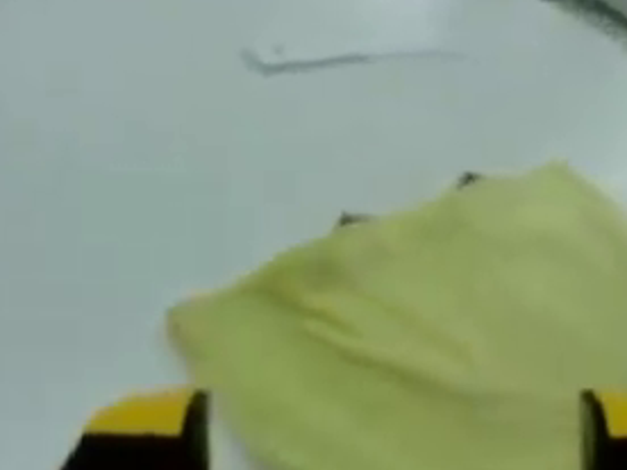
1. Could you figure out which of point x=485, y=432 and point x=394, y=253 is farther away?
point x=394, y=253
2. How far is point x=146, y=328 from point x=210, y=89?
24.9 centimeters
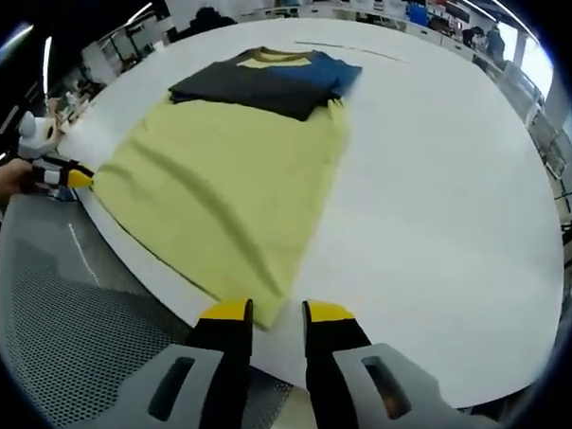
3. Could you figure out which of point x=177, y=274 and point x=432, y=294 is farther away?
point x=177, y=274
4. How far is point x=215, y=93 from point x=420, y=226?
31.7 centimeters
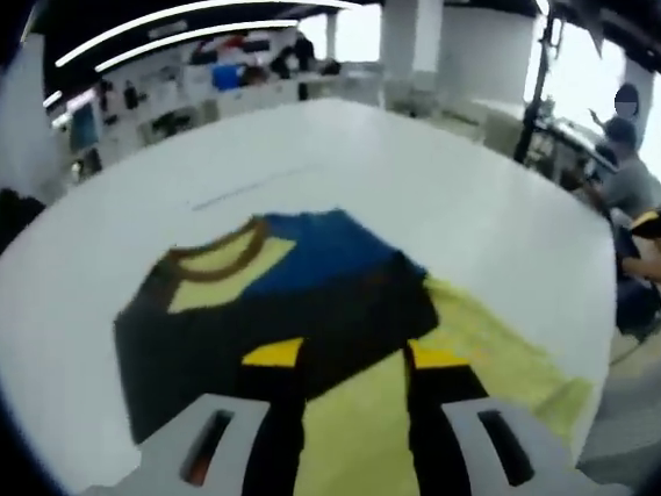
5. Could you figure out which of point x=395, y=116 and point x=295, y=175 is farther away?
point x=395, y=116
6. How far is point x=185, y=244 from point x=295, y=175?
21.7 centimeters
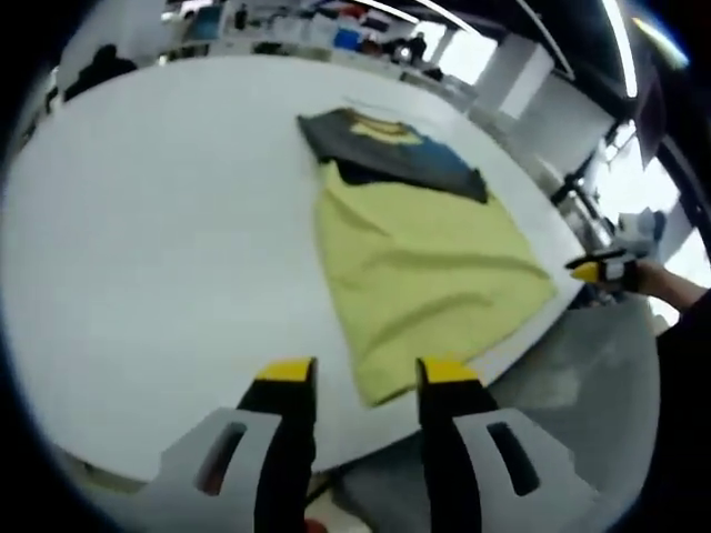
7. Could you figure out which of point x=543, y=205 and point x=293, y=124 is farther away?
point x=543, y=205
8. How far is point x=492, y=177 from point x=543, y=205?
26.9 centimeters
